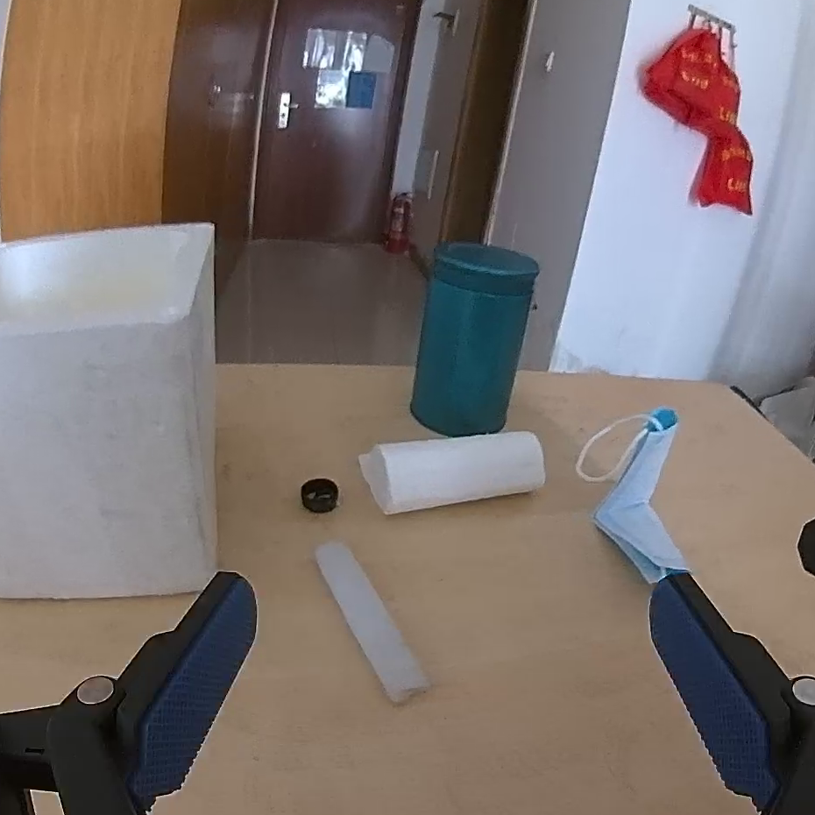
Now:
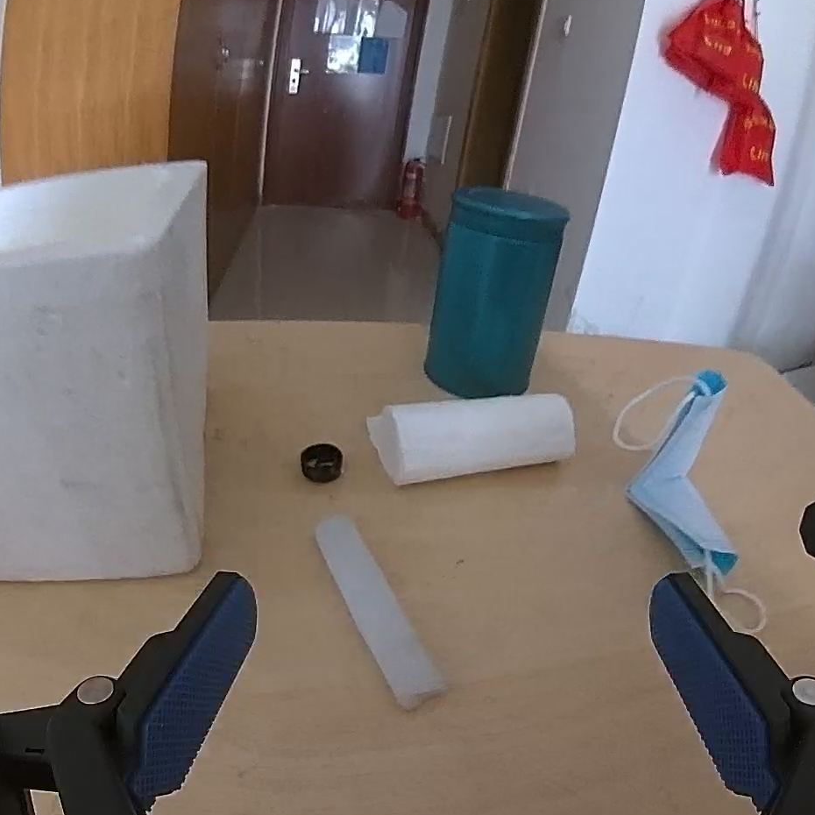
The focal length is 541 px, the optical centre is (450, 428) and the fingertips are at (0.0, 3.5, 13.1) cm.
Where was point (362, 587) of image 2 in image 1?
[356, 601]
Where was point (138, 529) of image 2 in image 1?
[164, 553]
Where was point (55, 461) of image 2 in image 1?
[93, 494]
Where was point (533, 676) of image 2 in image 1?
[506, 676]
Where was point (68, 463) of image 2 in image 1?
[105, 496]
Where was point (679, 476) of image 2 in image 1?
[641, 502]
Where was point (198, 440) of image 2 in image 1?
[212, 475]
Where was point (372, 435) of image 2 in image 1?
[364, 470]
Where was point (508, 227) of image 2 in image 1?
[484, 282]
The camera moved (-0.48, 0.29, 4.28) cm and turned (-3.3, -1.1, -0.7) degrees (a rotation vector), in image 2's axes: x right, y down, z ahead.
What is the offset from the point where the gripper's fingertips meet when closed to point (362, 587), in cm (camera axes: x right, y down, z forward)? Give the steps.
In image 1: (356, 601)
Lens distortion: too large to triangulate
Depth: about 24.1 cm
Right of the camera: about -4.1 cm
Down from the camera: about 7.4 cm
From the fingertips = (right, down, depth) - fingertips = (-4.1, 7.4, 24.1) - (0.0, 3.5, 13.1) = (-4.1, 3.9, 11.0) cm
If I closed now, would that point be between the fingertips? no
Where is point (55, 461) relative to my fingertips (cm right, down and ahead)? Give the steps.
In image 1: (93, 494)
Lens distortion: too large to triangulate
Depth: about 17.0 cm
Right of the camera: about -15.5 cm
Down from the camera: about 1.3 cm
From the fingertips = (right, down, depth) - fingertips = (-15.5, 1.3, 17.0) - (0.0, 3.5, 13.1) = (-15.5, -2.2, 3.9) cm
If I closed now, would that point be between the fingertips? no
